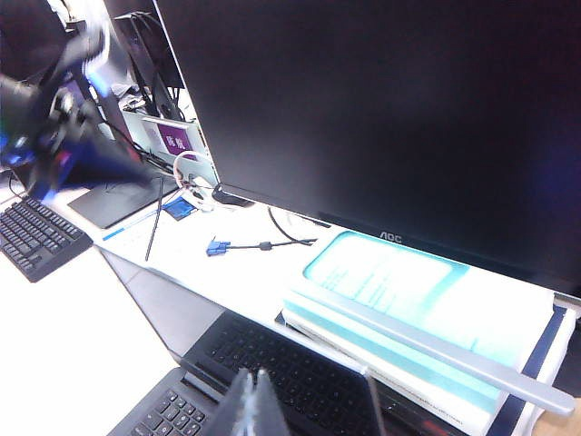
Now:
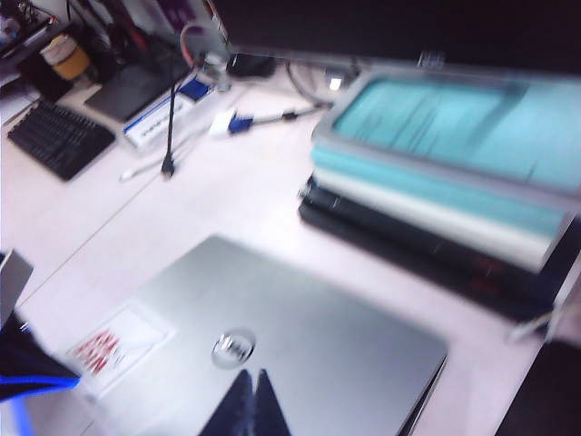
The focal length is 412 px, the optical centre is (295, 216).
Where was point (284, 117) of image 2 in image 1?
[260, 246]
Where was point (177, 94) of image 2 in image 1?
[162, 209]
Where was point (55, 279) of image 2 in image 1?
[3, 389]
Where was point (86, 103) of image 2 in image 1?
[70, 204]
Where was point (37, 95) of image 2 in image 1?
[22, 189]
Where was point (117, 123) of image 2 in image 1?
[97, 230]
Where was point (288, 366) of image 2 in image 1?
out of view
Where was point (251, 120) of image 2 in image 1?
[229, 243]
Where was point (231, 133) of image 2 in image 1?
[209, 255]
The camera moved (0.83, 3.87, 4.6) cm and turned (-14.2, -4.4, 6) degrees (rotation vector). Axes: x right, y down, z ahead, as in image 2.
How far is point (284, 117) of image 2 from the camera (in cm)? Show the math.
In image 1: (260, 246)
Lens distortion: small
With the camera's turn undone = (260, 246) rotated by (14.2, 4.4, -6) degrees = (290, 145)
Disparity in y = 145 - 117 = 28 px
Pixels from centre = 145 - 216 = -71 px
Depth = (focal length × move down - pixels from centre × move ahead) / disparity = (412 × 3.87 - (-71) × 4.6) / 28 = (1594.44 - (-326.6)) / 28 = 1921.04 / 28 = 68.6 cm
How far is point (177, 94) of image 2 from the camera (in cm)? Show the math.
In image 1: (162, 209)
Lens distortion: small
With the camera's turn undone = (162, 209) rotated by (14.2, 4.4, -6) degrees = (187, 118)
Disparity in y = 118 - 94 = 24 px
Pixels from centre = 118 - 216 = -98 px
Depth = (focal length × move down - pixels from centre × move ahead) / disparity = (412 × 3.87 - (-98) × 4.6) / 24 = (1594.44 - (-450.8)) / 24 = 2045.24 / 24 = 85.2 cm
